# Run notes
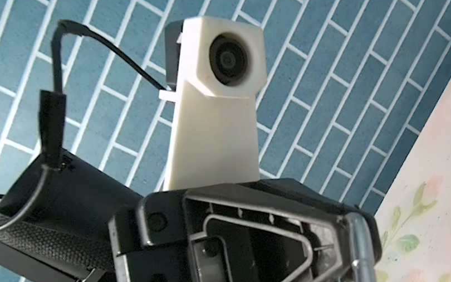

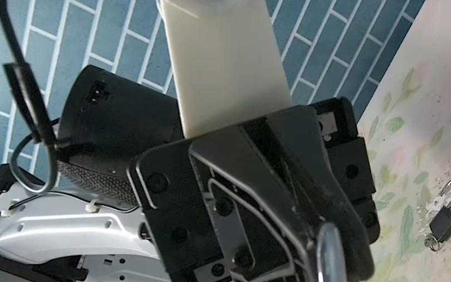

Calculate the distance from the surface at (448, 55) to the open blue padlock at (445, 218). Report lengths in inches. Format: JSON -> {"answer_in": 9.5}
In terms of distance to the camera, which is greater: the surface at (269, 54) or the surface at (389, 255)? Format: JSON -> {"answer": "surface at (389, 255)"}
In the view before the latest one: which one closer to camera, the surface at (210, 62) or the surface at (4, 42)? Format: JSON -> {"answer": "surface at (210, 62)"}
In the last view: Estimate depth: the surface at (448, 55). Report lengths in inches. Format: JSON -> {"answer_in": 19.2}
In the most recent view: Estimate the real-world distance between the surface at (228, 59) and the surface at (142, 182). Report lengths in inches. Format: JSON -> {"answer_in": 2.0}
